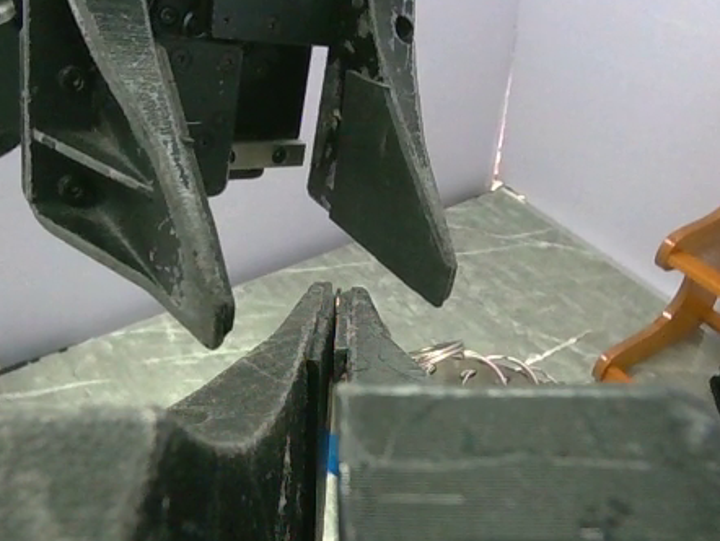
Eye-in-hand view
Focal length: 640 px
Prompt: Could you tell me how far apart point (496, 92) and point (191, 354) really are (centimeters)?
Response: 55.3 cm.

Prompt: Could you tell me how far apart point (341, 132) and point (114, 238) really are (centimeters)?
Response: 7.6 cm.

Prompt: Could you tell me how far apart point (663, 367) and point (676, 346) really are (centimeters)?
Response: 4.1 cm.

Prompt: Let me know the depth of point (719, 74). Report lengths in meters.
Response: 0.649 m.

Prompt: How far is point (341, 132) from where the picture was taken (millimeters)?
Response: 202 mm.

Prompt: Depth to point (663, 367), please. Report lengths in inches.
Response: 27.5 in.

